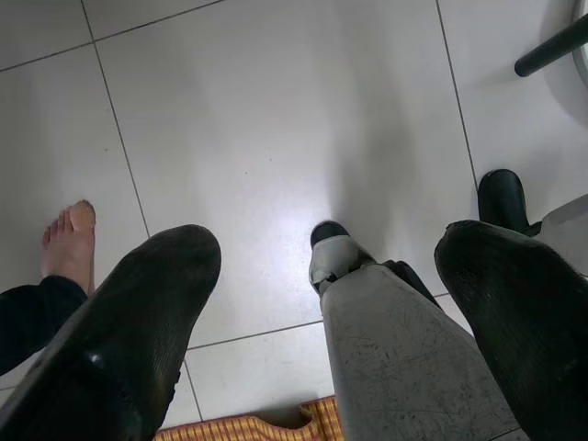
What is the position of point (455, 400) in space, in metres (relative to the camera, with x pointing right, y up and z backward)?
(0.046, -0.055, -0.113)

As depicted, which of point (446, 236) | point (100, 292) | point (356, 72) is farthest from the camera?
point (356, 72)

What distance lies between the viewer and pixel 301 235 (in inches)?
24.83

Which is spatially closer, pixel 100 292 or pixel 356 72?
pixel 100 292

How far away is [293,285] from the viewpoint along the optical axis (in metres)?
0.639

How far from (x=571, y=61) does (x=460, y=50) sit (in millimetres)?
166

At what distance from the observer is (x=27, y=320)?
19.54 inches

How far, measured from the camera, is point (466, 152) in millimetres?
607

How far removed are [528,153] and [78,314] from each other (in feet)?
2.239

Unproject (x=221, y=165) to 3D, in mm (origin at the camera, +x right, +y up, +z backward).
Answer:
(-133, 85, -628)

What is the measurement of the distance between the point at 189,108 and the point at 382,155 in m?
0.327

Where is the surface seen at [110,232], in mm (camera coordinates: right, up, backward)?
(-334, -28, -652)

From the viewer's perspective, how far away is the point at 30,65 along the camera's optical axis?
2.089 feet

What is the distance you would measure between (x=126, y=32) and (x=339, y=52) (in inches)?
14.00

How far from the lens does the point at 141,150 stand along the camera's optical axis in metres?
0.637

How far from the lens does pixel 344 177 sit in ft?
2.030

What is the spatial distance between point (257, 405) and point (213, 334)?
0.148 meters

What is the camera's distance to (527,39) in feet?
1.945

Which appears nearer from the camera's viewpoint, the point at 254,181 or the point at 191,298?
the point at 191,298

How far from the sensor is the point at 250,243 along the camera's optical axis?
63.7 centimetres

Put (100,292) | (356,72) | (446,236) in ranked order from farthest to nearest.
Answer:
(356,72) → (446,236) → (100,292)

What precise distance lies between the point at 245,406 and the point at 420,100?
0.599m
